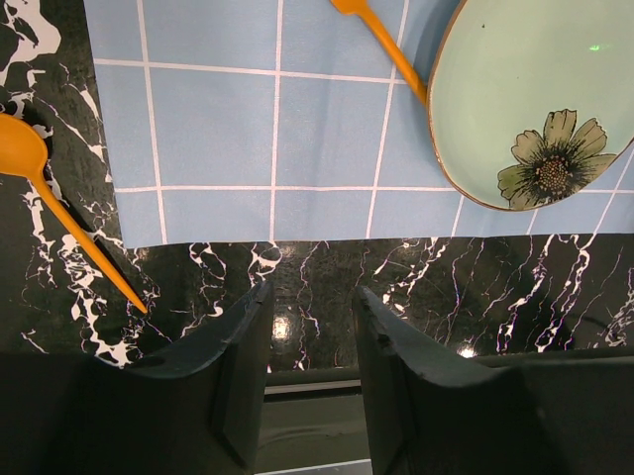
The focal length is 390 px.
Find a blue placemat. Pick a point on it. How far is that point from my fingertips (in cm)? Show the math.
Where the fingertips would meet: at (313, 291), depth ≈ 14.9 cm
Blue placemat: at (263, 121), depth ≈ 27.1 cm
Forward = object depth − fingertip depth = 27.1 − 14.9 = 12.2 cm
Right of the fingertips ≈ -3.7 cm
Down from the fingertips ≈ -10.4 cm
Distance = √(forward² + right² + down²) = √(12.2² + (-3.7)² + (-10.4)²) = 16.5 cm
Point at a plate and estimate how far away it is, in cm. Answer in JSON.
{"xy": [531, 109], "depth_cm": 30.2}
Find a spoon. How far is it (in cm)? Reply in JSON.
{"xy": [23, 147], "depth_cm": 24.0}
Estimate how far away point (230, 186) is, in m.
0.29
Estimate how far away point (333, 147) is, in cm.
29.1
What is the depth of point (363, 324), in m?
0.13
